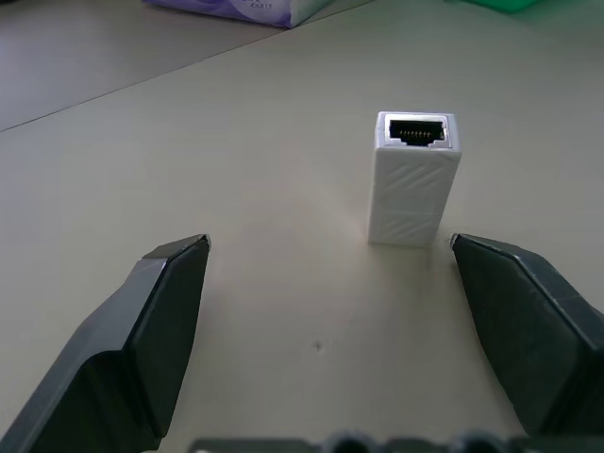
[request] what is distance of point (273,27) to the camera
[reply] 21.4 cm, roughly.
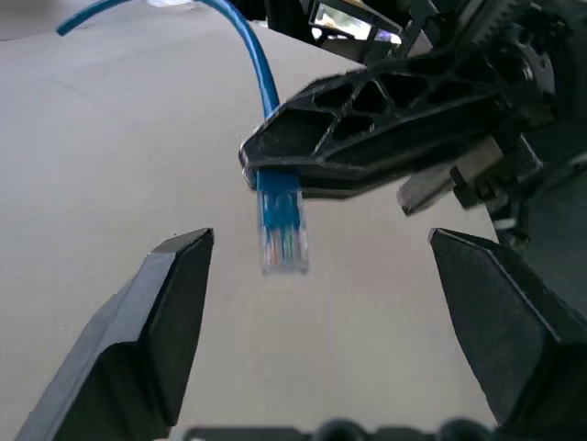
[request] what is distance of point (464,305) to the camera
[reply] 8.5 cm, roughly.
